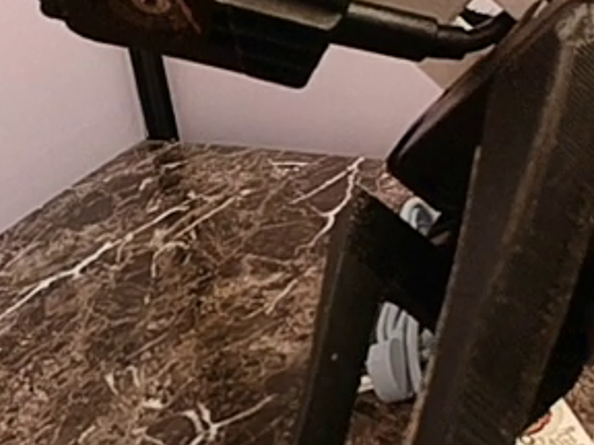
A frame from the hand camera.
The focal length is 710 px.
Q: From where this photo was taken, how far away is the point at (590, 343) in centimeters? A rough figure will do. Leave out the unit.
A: 14
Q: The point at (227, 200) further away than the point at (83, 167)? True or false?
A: False
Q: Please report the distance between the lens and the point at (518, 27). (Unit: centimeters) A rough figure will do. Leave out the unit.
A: 11
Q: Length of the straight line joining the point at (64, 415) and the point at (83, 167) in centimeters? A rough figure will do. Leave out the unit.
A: 46
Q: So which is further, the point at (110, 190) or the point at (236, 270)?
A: point at (110, 190)
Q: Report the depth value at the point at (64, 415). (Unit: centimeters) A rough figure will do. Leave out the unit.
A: 43
